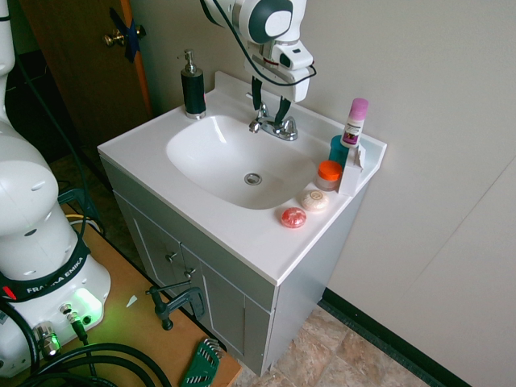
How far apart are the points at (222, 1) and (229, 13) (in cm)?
2.7
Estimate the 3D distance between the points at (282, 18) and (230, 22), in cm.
9.9
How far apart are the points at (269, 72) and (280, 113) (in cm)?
10.1
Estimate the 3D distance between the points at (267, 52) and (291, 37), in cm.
6.1
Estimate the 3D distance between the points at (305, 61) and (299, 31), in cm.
6.6
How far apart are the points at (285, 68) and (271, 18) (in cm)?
13.0
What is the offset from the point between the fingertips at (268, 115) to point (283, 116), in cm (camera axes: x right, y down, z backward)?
3.8, 1.2, 4.2
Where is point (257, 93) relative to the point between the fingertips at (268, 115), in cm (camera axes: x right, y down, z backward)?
-2.8, -5.2, 2.0
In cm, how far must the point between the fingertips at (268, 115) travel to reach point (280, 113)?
6.8
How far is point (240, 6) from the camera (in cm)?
57.6
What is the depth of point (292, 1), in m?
0.597
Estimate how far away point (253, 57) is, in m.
0.779
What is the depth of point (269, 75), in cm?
75.8
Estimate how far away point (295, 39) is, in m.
0.682
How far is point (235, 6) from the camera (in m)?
0.582
